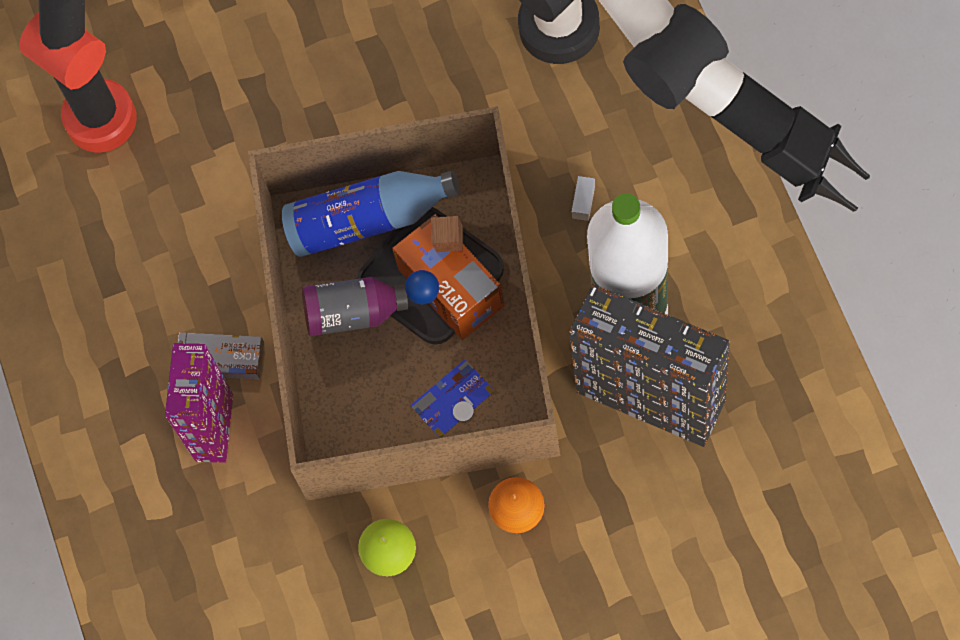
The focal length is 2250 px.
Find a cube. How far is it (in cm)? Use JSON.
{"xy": [447, 234], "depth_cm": 261.2}
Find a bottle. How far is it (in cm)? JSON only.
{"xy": [630, 251], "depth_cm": 242.7}
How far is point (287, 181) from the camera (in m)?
2.737
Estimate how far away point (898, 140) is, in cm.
357.9
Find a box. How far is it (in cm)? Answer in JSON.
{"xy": [649, 364], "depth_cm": 243.2}
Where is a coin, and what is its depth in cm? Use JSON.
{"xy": [463, 411], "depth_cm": 264.4}
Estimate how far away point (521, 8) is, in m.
2.796
